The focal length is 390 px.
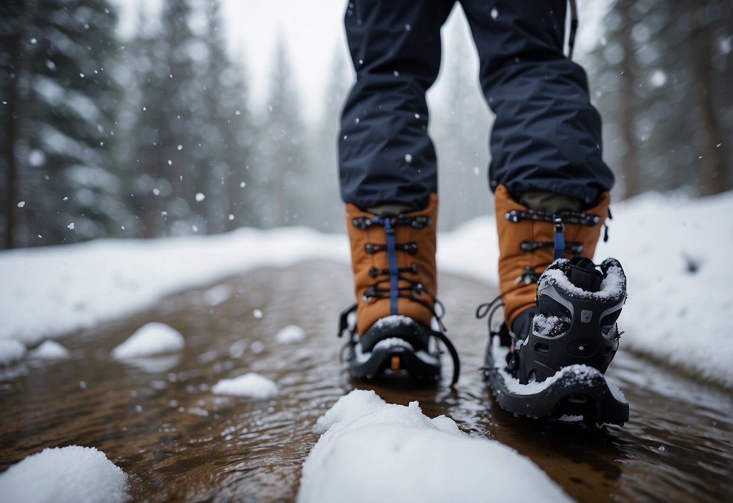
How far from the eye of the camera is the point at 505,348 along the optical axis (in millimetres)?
1223

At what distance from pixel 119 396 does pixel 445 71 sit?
29.0m

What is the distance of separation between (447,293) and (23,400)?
10.7 feet

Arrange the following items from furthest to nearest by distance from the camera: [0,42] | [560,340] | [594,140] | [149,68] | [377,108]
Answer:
[149,68] > [0,42] > [377,108] > [594,140] > [560,340]

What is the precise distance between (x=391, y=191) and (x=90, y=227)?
15.0 m

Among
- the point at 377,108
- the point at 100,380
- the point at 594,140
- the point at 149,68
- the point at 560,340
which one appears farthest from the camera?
the point at 149,68

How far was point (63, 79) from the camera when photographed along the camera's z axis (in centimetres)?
978

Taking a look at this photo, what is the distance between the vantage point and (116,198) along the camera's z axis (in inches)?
625

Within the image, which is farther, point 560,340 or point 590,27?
point 590,27

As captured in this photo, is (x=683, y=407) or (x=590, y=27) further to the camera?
(x=590, y=27)

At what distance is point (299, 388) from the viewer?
135cm

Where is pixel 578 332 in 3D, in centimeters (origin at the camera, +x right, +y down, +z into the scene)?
(42, 16, 78)

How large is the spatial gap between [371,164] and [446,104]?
1185 inches

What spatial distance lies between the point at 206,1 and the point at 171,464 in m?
23.5

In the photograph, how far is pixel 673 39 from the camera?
9578 mm

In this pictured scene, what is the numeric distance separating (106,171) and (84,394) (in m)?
15.3

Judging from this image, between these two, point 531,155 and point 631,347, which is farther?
point 631,347

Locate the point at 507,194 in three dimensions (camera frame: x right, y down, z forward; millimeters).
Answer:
(402, -163, 1121)

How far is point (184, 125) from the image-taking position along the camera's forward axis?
18562 millimetres

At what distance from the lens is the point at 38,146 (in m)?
10.4

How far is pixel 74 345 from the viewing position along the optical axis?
8.17 ft

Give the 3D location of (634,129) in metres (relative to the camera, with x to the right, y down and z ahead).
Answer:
(6.45, -2.94, 9.48)

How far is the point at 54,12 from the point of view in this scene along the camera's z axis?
9320 mm
